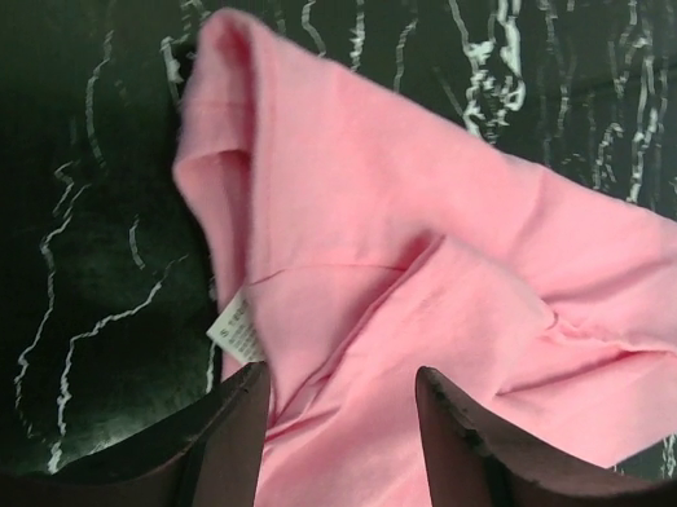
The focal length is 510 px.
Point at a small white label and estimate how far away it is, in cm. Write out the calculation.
Position in the image: (233, 333)
Endpoints: (211, 338), (253, 324)
Apparent size = √((253 - 211)² + (338 - 324)²) = 44 px
Actual size ≈ 1.6 cm
Depth = focal length · actual size / apparent size = 510 · 1.6 / 44 = 18.5 cm
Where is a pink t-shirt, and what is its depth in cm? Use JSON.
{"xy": [391, 246], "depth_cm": 22.6}
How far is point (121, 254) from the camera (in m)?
0.16
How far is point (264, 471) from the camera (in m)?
0.19
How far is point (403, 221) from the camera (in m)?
0.23
